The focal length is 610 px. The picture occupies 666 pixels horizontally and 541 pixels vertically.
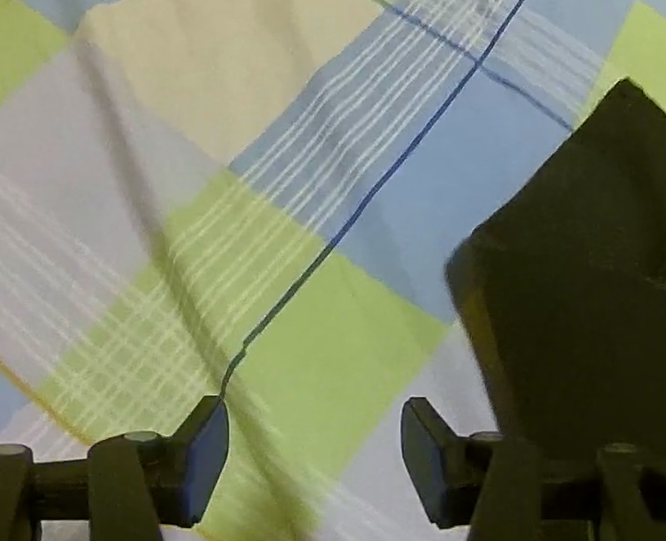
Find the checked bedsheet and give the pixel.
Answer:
(181, 85)

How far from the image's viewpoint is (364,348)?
1.000 feet

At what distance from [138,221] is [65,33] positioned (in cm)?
14.2

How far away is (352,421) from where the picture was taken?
0.292m

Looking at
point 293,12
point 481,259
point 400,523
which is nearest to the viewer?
point 400,523

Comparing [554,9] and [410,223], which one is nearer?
[410,223]

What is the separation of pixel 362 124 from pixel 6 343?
227 millimetres

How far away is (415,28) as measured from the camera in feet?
1.247

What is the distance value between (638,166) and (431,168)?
0.462 feet

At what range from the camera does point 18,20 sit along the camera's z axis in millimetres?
338

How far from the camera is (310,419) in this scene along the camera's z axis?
0.950 feet

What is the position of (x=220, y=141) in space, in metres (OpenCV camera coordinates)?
(-0.061, -0.071, 0.332)

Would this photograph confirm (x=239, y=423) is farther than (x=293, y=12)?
No

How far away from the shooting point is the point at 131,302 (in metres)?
0.294

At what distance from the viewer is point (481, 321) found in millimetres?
319

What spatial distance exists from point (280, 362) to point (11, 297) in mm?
141

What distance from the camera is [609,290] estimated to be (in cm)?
30.9

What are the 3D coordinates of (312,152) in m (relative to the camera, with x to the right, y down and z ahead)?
(-0.011, -0.065, 0.338)
